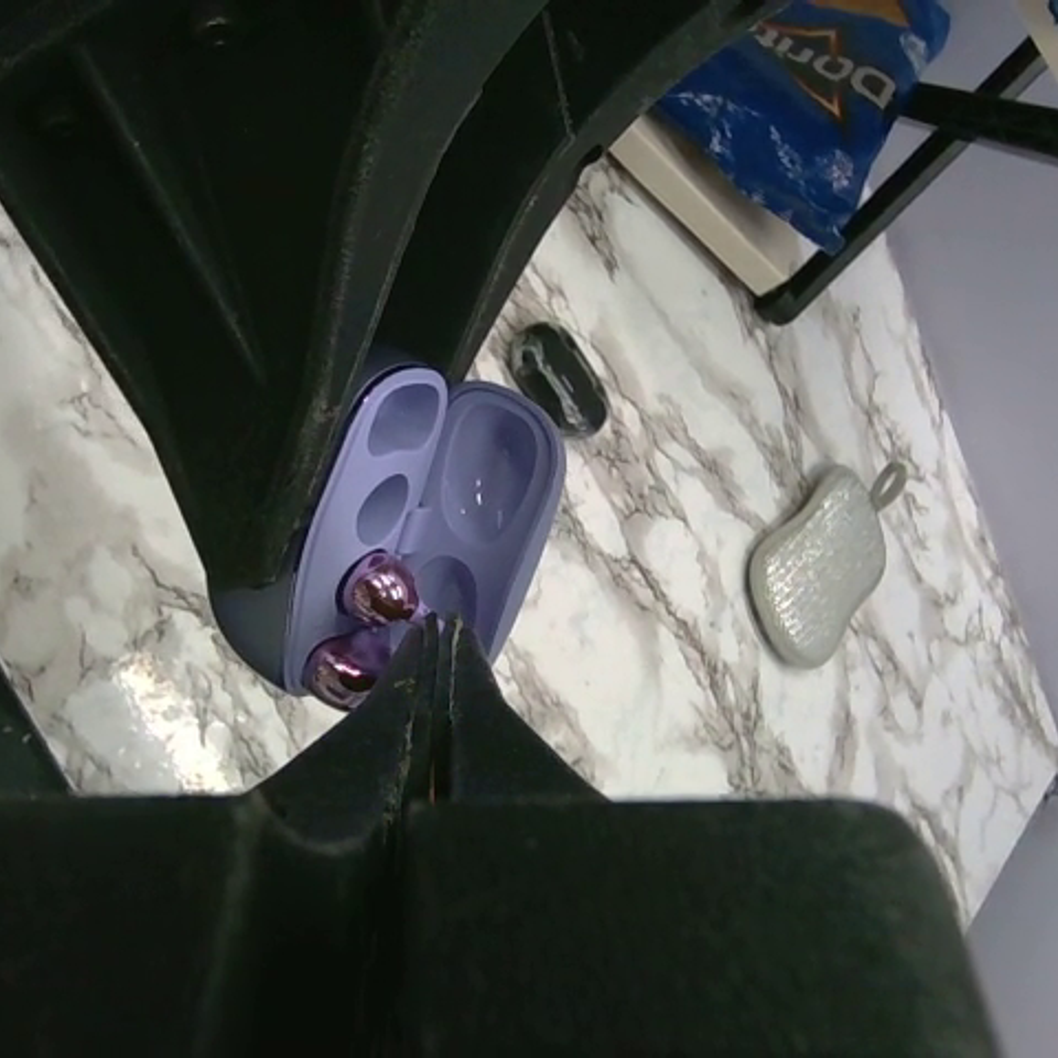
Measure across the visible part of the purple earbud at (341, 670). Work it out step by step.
Real span: about 1.4 cm
Edge pixels: (324, 699), (366, 632)
Span in pixels = sqrt((366 - 324)^2 + (699 - 632)^2) = 79 px
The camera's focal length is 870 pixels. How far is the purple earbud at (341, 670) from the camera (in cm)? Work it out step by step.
Depth = focal length * real span / span in pixels = 870 * 1.4 / 79 = 15.4 cm
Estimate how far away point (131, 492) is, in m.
0.339
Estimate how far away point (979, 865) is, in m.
0.676
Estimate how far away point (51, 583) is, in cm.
31.9
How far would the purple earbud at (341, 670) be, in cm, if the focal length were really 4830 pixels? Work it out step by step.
Depth = focal length * real span / span in pixels = 4830 * 1.4 / 79 = 85.6 cm
